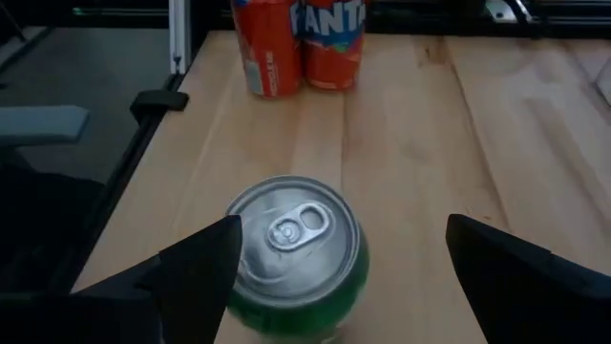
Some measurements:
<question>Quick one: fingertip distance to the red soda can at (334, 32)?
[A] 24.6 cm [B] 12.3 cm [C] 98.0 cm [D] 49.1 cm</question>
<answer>A</answer>
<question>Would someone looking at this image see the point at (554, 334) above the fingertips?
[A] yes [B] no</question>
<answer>B</answer>
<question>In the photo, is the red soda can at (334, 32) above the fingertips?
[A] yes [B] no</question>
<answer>A</answer>
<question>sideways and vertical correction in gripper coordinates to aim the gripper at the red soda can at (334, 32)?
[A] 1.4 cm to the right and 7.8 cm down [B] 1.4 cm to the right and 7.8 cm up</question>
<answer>B</answer>
